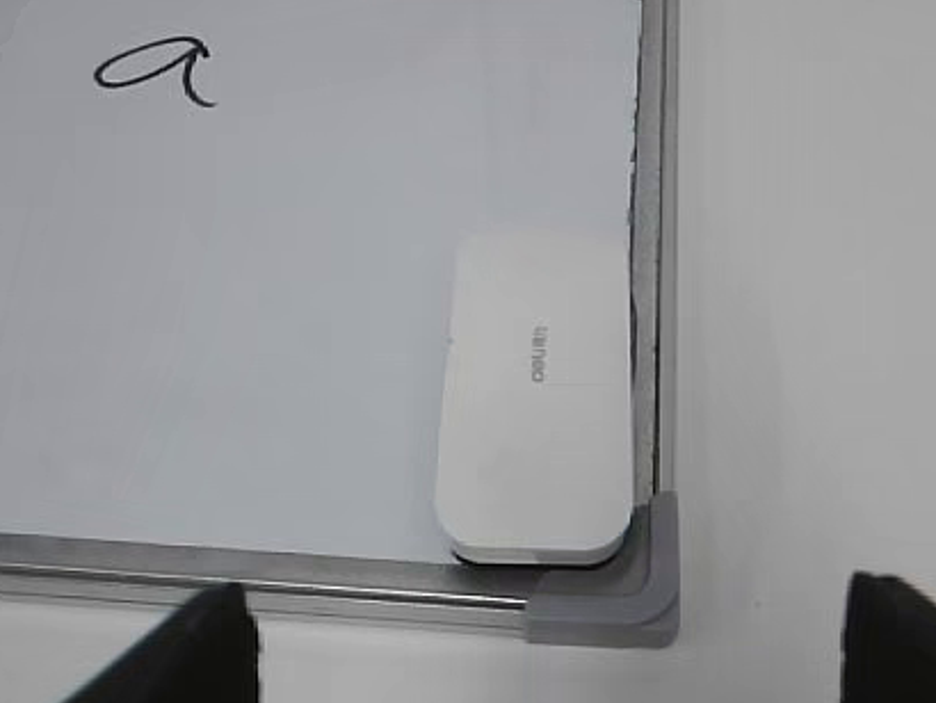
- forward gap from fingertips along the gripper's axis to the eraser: 23.0 centimeters
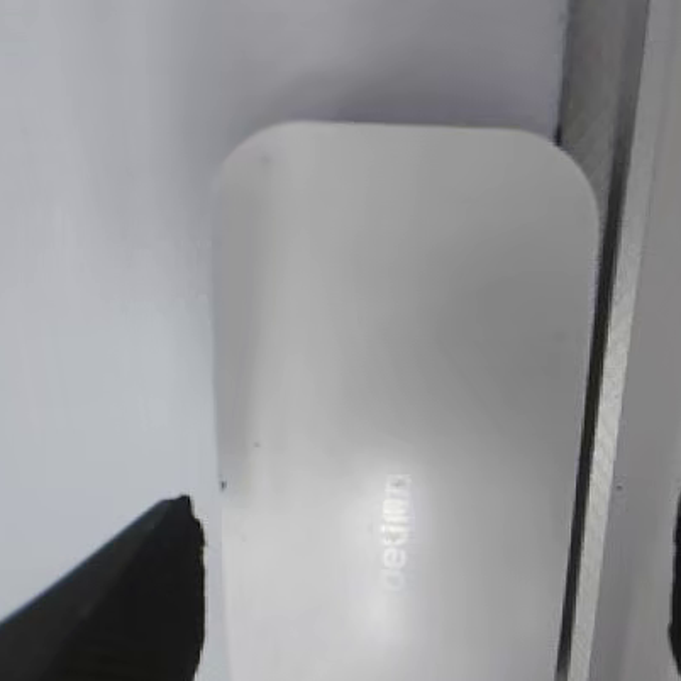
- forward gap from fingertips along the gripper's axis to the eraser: 2.7 centimeters
